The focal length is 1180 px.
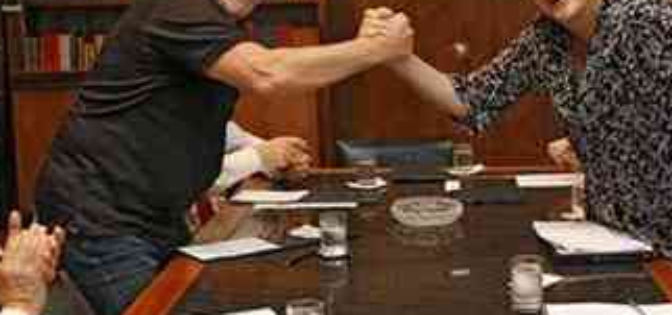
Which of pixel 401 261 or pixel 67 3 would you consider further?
pixel 67 3

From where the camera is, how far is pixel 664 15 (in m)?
2.62

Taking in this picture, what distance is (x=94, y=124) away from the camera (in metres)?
3.03

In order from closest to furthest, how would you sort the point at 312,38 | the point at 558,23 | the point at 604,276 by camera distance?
the point at 604,276
the point at 558,23
the point at 312,38

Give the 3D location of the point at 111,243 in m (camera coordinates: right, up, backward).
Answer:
(-0.55, -0.21, -2.98)

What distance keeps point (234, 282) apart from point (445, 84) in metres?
1.01

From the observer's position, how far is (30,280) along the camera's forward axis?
2353mm

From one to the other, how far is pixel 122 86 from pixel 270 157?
933 mm

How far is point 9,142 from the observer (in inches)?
260

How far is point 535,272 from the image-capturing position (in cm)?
215

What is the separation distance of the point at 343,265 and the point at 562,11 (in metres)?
0.78

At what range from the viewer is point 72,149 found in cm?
305

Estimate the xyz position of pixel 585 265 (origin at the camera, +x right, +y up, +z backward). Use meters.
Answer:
(0.53, -0.23, -2.47)

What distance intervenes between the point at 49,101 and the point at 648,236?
4448 mm

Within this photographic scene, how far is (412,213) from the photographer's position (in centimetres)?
308

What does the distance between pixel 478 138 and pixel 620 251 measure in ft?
13.2

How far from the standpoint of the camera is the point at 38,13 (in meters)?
6.72

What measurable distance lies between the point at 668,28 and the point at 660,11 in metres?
0.05

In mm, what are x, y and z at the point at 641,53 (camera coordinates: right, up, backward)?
(693, 238, -2631)

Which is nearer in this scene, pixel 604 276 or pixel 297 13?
pixel 604 276

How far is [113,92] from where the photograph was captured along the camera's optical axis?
3016mm

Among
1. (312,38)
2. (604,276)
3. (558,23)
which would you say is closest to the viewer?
(604,276)

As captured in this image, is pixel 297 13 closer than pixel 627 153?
No
